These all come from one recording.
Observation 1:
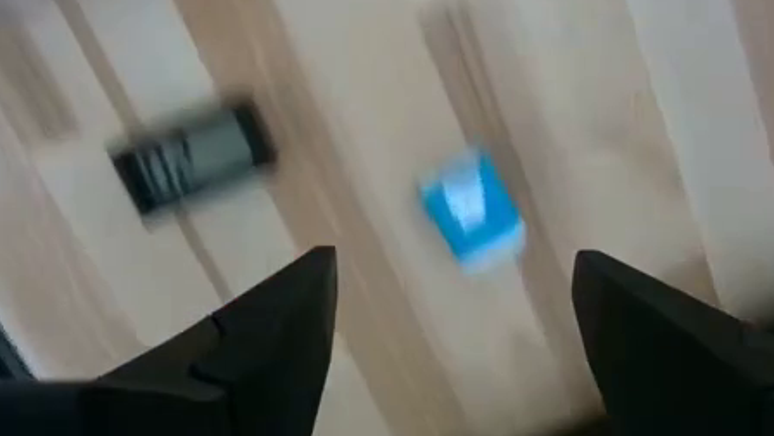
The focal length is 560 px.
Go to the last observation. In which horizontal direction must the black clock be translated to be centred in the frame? right
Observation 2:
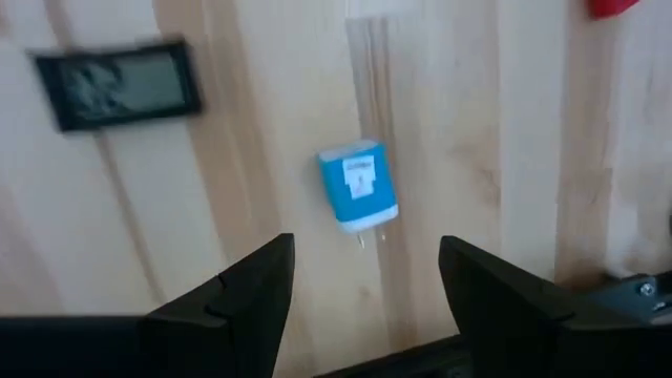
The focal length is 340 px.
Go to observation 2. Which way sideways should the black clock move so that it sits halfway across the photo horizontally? right
